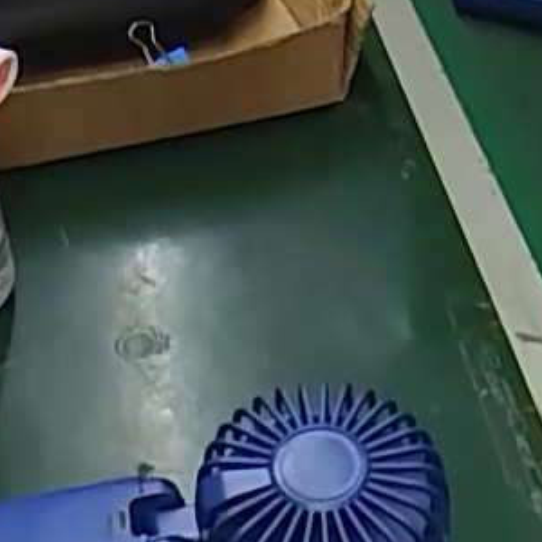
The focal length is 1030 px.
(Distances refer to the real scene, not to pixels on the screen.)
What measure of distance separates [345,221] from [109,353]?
14.1 centimetres

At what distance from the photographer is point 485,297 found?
1.549 feet

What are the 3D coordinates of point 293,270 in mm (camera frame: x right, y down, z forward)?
(11, -1, 489)

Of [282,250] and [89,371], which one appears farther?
[282,250]

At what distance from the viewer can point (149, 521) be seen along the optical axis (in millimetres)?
362

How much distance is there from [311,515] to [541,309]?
7.22 inches

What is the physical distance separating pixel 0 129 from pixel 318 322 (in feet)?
0.61

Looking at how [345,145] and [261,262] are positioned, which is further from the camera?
[345,145]

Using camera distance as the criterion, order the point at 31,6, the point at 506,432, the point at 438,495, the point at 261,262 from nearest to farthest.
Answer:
the point at 438,495
the point at 506,432
the point at 261,262
the point at 31,6

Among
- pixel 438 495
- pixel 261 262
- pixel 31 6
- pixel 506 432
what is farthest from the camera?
pixel 31 6

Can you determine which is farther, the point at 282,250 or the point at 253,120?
the point at 253,120

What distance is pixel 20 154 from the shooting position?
0.52m

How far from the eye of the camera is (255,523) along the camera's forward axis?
1.120ft

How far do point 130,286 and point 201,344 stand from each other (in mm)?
47

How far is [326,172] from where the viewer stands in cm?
54.3

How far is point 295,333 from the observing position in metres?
0.45

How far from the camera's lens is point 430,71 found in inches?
24.05

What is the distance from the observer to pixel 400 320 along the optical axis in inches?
17.91

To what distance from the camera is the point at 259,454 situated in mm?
358

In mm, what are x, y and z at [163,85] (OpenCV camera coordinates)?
(-54, -93, 513)

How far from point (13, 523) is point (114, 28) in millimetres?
287

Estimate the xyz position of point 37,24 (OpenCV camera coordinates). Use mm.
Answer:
(-126, -132, 544)

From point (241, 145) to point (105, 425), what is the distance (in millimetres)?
198
